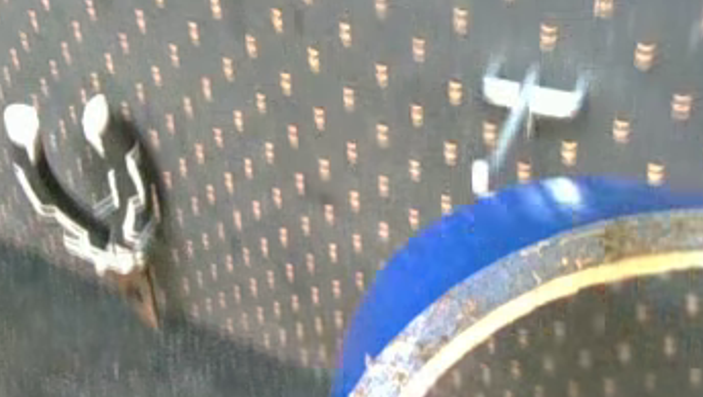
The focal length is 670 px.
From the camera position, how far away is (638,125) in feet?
0.654

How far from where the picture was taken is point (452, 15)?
0.667 feet

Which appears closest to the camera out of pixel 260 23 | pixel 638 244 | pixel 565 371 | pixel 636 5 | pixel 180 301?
pixel 638 244

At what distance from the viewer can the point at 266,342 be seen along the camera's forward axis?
406mm

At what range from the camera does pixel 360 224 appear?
289mm

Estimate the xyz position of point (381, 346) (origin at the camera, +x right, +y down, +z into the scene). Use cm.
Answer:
(0.3, 1.7, 7.7)

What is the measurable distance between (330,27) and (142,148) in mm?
143

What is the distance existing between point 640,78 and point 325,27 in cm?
10.0

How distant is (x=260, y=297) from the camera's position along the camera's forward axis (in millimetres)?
375

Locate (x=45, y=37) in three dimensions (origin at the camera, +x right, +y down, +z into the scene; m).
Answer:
(-0.138, -0.072, 0.301)

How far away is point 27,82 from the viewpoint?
1.094 feet

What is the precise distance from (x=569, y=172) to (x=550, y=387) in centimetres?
12.7

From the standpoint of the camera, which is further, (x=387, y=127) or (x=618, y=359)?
(x=618, y=359)

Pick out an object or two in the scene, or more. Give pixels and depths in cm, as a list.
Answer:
- bare hook (532, 97): 21.0 cm

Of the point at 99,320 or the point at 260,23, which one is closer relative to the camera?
the point at 260,23

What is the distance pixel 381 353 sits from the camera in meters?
0.076

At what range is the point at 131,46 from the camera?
0.279 m

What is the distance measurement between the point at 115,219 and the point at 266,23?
19.5 centimetres
